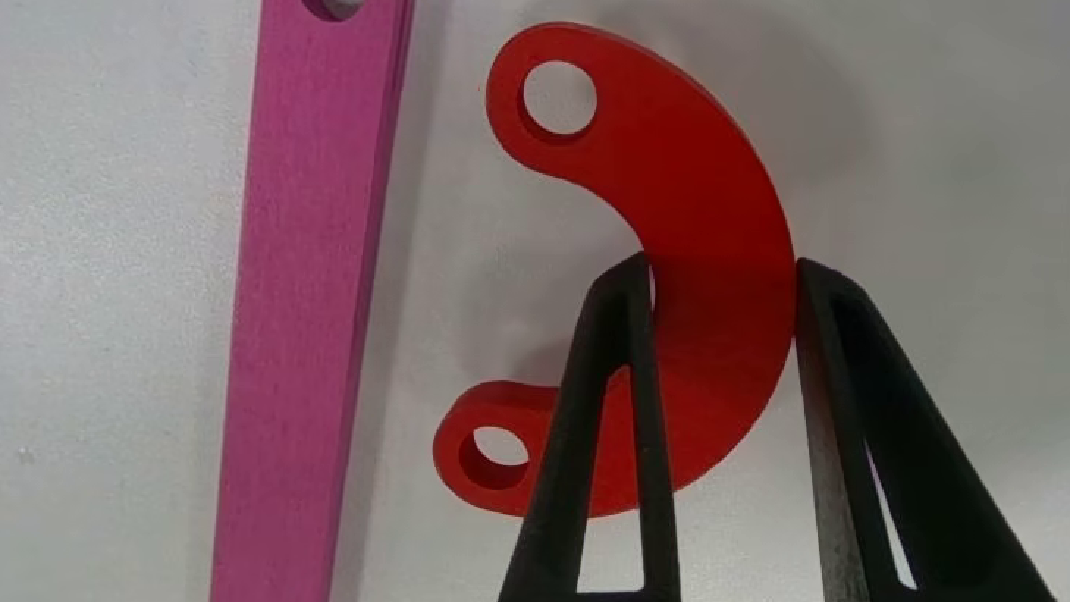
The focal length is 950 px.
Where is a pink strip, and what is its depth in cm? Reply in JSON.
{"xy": [332, 63], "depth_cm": 12.7}
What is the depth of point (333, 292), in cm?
13.7
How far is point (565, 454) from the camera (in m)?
0.09
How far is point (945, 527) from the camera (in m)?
0.09
